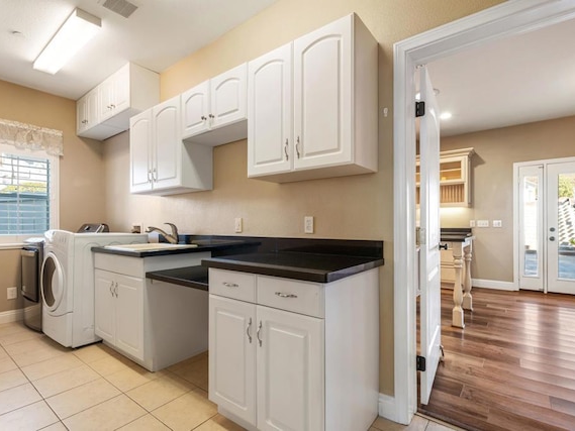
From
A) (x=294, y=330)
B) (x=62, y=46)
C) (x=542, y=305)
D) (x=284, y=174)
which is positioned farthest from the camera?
(x=542, y=305)

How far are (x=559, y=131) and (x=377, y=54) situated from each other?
4249 mm

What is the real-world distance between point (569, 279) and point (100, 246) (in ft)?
19.8

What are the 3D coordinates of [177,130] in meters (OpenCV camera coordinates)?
(-0.93, -0.72, 2.59)

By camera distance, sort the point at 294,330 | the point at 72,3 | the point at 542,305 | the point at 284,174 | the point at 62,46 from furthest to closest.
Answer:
the point at 542,305, the point at 62,46, the point at 72,3, the point at 284,174, the point at 294,330

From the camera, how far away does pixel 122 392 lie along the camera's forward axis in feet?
6.48

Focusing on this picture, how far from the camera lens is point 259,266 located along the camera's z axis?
145 centimetres

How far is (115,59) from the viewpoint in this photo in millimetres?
2996

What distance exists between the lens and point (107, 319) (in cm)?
255

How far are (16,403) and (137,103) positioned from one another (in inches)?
102

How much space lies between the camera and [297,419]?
1.31 meters

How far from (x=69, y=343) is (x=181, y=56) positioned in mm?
2783

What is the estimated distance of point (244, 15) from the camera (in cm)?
238

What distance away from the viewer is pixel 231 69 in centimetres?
240

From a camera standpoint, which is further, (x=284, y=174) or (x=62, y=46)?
(x=62, y=46)

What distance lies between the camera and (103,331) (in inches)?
103

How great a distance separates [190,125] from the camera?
248 cm

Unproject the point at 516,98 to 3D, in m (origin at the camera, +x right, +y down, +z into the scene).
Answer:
(2.82, -1.44, 3.60)

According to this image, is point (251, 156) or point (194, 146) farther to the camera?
point (194, 146)

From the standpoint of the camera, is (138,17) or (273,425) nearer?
(273,425)

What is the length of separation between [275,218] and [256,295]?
880 millimetres

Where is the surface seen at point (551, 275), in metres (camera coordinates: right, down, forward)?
(3.97, 0.90, 4.40)

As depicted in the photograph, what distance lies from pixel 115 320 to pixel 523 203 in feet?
18.2
